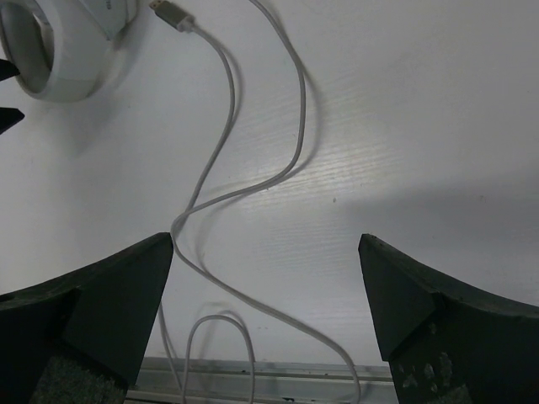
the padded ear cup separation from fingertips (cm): 42.8
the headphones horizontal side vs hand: left
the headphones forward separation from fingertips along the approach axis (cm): 21.2
